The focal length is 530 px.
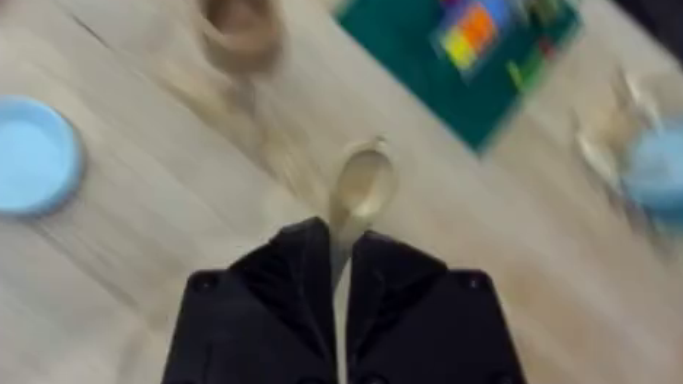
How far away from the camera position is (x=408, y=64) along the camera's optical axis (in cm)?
43.7

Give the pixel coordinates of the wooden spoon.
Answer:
[358,189]

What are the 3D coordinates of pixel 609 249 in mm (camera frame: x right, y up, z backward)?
(230, -50, -461)

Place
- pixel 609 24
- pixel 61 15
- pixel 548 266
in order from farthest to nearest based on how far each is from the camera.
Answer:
pixel 609 24, pixel 548 266, pixel 61 15

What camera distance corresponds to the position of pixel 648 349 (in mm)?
458

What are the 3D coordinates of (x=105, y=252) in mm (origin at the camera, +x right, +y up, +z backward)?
(-168, -43, -378)

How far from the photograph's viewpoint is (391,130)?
1.412 ft

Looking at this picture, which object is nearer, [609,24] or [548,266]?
[548,266]

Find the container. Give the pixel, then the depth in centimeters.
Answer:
(239, 13), 38.2 centimeters

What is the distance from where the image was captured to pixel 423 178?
0.43 meters

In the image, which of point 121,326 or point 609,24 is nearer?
point 121,326

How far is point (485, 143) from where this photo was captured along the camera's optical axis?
445 millimetres

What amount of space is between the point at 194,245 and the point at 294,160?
9.8 cm

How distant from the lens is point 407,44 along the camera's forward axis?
0.44 m

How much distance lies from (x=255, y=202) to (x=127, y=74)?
0.437 feet

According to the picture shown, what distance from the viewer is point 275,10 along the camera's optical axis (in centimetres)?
35.9

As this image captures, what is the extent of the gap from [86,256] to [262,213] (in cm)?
12.8

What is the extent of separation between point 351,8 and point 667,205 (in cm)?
28.4

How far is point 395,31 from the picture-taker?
436 mm
